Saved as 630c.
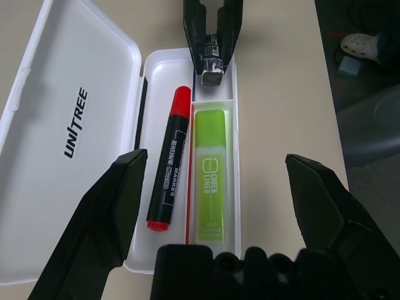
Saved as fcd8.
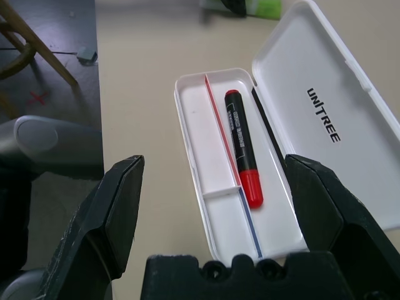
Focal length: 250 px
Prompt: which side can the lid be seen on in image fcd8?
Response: Right

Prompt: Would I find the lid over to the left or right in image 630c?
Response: Left

